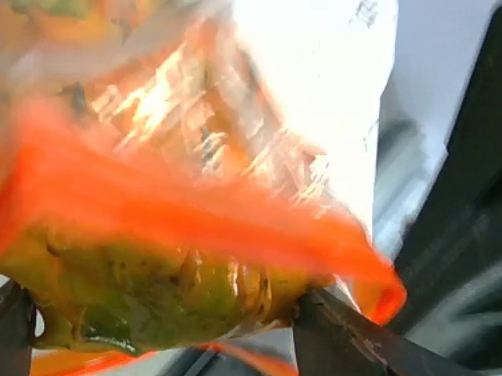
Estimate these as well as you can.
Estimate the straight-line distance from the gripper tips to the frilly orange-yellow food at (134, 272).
Around 2 cm to the frilly orange-yellow food at (134, 272).
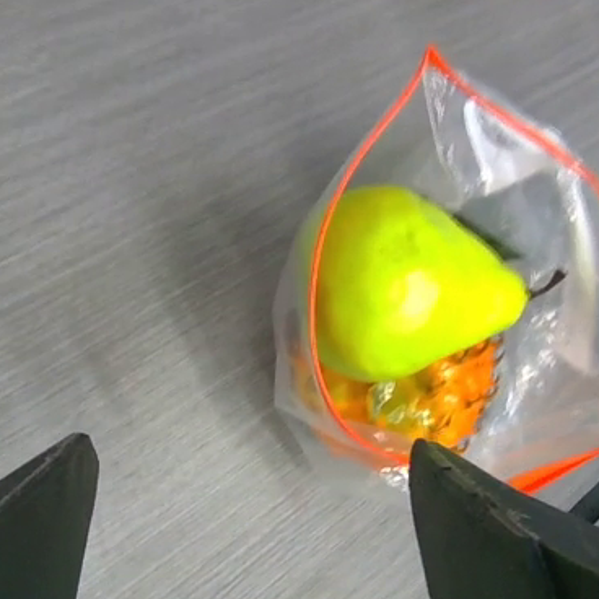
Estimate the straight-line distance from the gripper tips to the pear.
Around 10 cm to the pear.
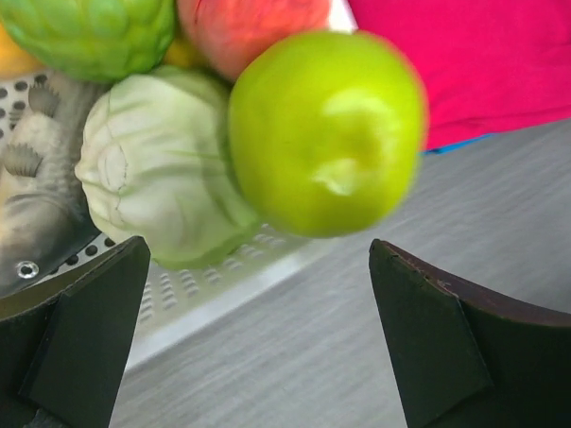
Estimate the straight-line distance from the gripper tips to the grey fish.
Around 12 cm to the grey fish.
